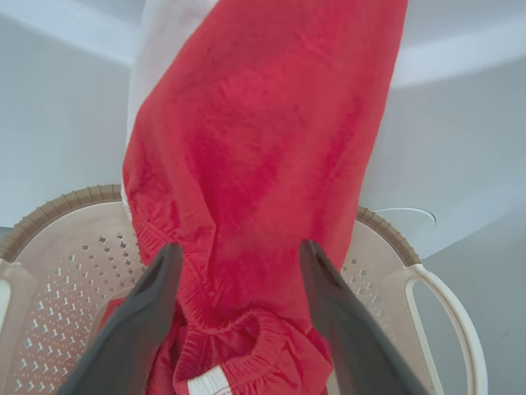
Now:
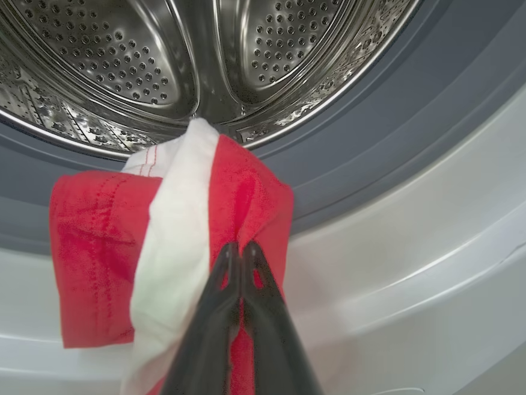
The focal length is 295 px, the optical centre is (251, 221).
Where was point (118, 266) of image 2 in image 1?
out of view
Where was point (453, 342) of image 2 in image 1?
[490, 125]
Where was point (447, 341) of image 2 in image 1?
[487, 119]
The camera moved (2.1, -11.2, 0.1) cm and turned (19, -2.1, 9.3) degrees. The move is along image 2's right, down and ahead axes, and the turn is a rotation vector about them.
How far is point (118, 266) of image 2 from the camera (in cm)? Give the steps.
In image 1: out of view, so can't triangulate
Depth ≈ 13.5 cm
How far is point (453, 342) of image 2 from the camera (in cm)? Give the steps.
In image 1: (490, 125)
Lens distortion: too large to triangulate
Depth ≈ 20.6 cm
